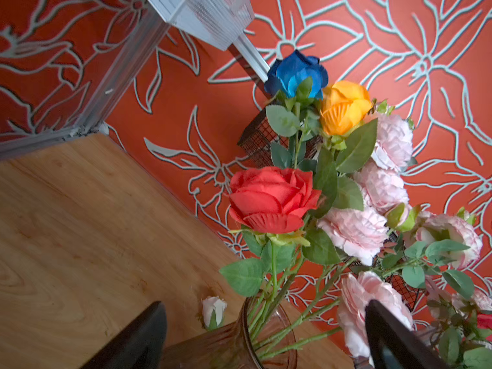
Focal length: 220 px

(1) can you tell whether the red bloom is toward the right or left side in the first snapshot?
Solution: right
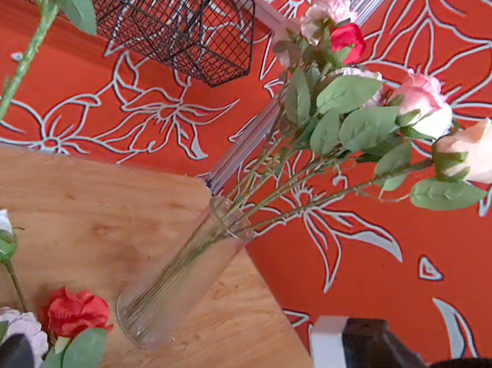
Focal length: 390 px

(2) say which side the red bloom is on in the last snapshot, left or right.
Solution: right
